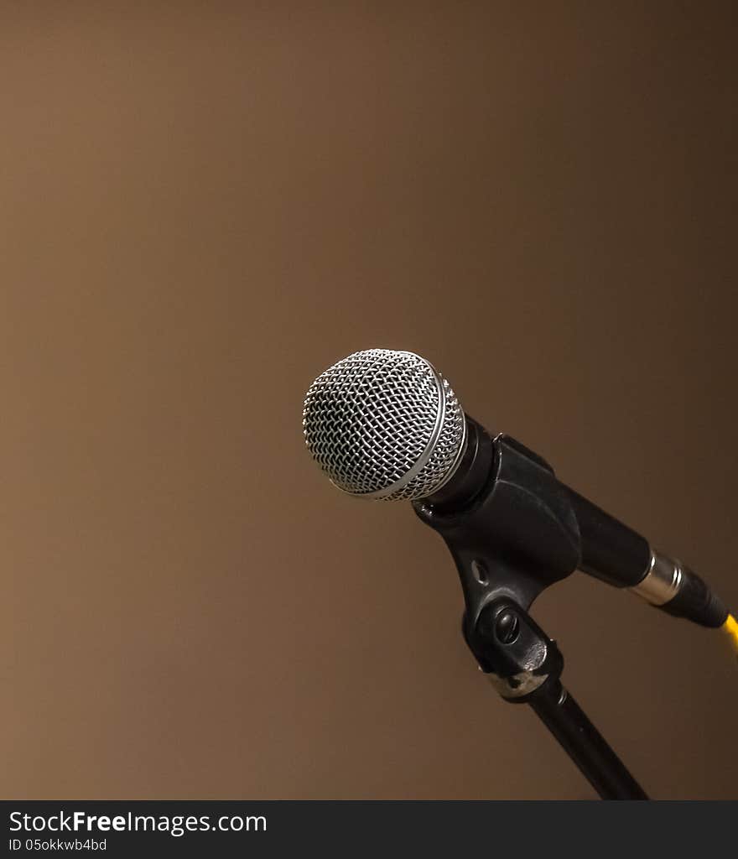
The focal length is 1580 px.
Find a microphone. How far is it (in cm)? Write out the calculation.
Location: (478, 486)
Opposite edges: (313, 387), (725, 623)
Size in pixels = sqrt((725 - 313)^2 + (623 - 387)^2) = 475 px
Real size ≈ 16.2 cm
Depth = focal length * real size / size in pixels = 1580 * 16.2 / 475 = 53.9 cm
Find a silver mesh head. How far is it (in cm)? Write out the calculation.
Location: (385, 424)
Opposite edges: (308, 392), (459, 457)
Size in pixels = sqrt((459 - 308)^2 + (457 - 392)^2) = 164 px
Real size ≈ 5.5 cm
Depth = focal length * real size / size in pixels = 1580 * 5.5 / 164 = 53.0 cm
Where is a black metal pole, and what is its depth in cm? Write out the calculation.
Location: (584, 744)
Opposite edges: (539, 689), (631, 799)
Size in pixels = sqrt((631 - 539)^2 + (799 - 689)^2) = 143 px
Real size ≈ 5.2 cm
Depth = focal length * real size / size in pixels = 1580 * 5.2 / 143 = 57.5 cm
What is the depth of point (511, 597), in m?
0.55
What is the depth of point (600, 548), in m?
0.57
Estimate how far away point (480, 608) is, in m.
0.55
